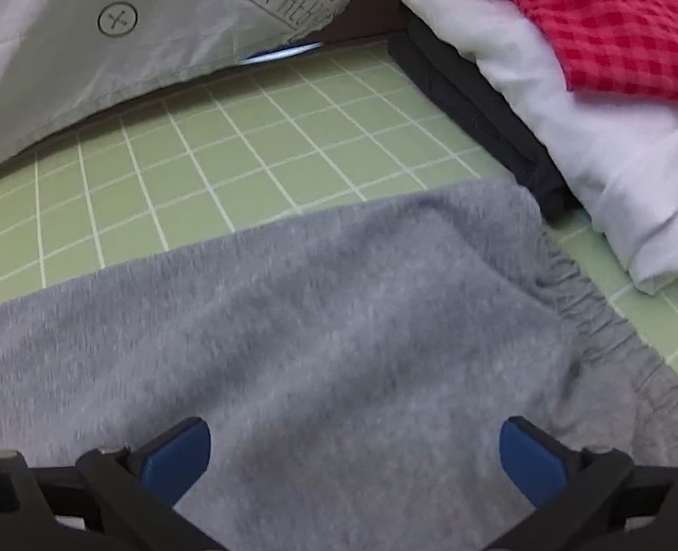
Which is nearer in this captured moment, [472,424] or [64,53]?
[472,424]

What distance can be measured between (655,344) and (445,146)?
0.190 meters

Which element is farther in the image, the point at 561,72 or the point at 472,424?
the point at 561,72

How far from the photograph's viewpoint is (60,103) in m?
0.315

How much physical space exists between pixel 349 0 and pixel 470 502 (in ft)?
1.276

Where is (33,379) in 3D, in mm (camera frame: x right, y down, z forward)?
(-155, 50, 211)

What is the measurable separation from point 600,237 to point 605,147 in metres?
0.065

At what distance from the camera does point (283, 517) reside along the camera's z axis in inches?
6.27

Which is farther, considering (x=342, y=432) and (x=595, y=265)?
(x=595, y=265)

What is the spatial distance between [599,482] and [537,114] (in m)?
0.236

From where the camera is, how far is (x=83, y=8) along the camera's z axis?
272 millimetres

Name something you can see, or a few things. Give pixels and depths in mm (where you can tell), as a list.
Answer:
- sweatpants [250, 318]
- white garment [646, 161]: 213 mm
- mat [217, 147]: 331 mm
- dark garment [475, 107]: 321 mm
- red checked cloth [638, 9]: 229 mm
- gathered elastic waistband [593, 299]: 227 mm

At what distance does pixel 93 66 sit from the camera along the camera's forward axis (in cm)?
30.9

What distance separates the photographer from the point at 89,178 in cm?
31.5

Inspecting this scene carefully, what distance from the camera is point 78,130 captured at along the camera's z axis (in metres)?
0.358

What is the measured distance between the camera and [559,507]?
2.53 inches

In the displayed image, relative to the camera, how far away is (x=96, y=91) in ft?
1.057

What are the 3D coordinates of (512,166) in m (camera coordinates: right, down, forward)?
(0.110, -0.071, 0.296)
